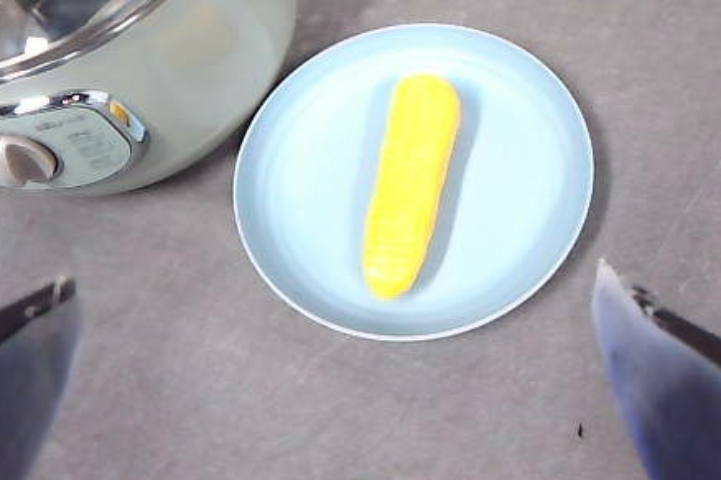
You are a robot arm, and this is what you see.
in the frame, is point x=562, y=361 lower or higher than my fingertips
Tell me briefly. Point x=562, y=361 is lower in the frame.
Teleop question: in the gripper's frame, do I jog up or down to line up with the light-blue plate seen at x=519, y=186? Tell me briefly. It's down in the gripper's frame.
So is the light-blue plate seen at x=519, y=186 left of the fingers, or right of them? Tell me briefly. Right, no doubt.
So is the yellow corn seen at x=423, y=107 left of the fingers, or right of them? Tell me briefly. Right, no doubt.
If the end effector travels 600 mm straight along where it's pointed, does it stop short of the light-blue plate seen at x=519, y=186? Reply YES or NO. NO.
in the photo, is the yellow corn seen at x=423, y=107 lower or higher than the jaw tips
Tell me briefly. In the photo, the yellow corn seen at x=423, y=107 appears higher than the jaw tips.
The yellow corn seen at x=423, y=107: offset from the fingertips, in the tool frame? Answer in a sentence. The gripper should go 45 mm to the right, 51 mm down and 275 mm forward.
